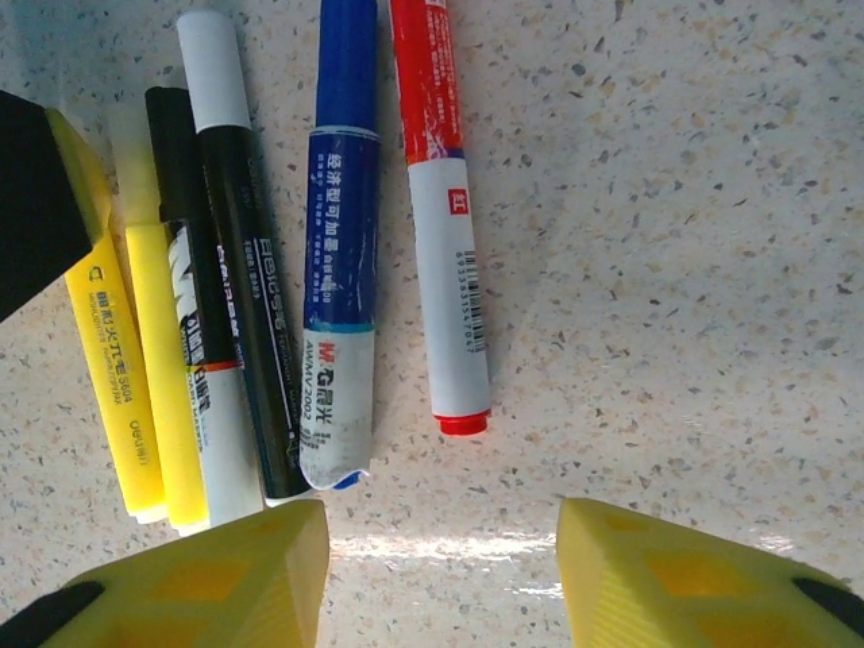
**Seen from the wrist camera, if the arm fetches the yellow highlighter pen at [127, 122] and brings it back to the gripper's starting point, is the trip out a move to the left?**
yes

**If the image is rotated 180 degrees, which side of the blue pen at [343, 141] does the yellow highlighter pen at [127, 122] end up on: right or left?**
right

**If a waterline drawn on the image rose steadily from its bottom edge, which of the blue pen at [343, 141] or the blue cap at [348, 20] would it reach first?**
the blue pen

